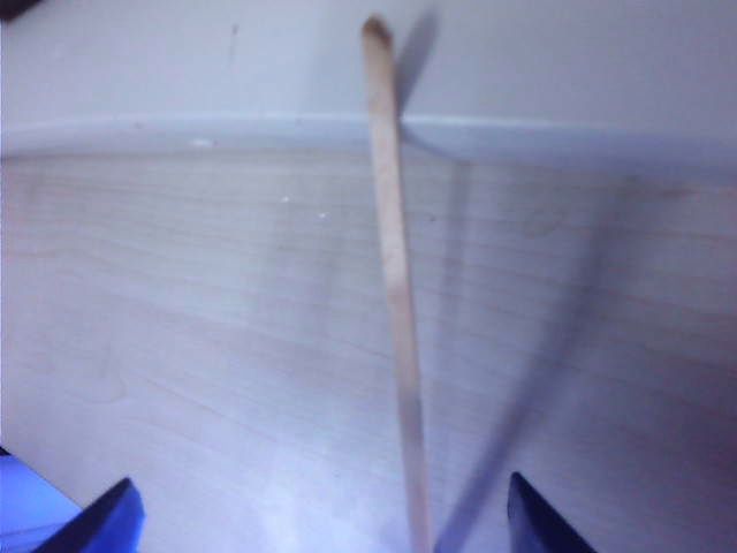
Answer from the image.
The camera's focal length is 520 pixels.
[request] Pick the farther one: the spot at pixel (342, 248) or the spot at pixel (209, 379).
(a) the spot at pixel (342, 248)
(b) the spot at pixel (209, 379)
[reply] b
[request] Okay, the spot at pixel (663, 90) versus the spot at pixel (112, 72): which one's closer to the camera?
(a) the spot at pixel (663, 90)
(b) the spot at pixel (112, 72)
[reply] a
[request] So which is further, the spot at pixel (531, 192) or the spot at pixel (585, 101)?
(a) the spot at pixel (585, 101)
(b) the spot at pixel (531, 192)
[reply] b
[request] What's the depth to the spot at pixel (121, 77)?
(a) 102mm
(b) 61mm
(c) 169mm
[reply] c
[request] The spot at pixel (531, 192) and the spot at pixel (342, 248): distance?
(a) 34mm
(b) 18mm
(c) 65mm
(d) 9mm
[reply] c
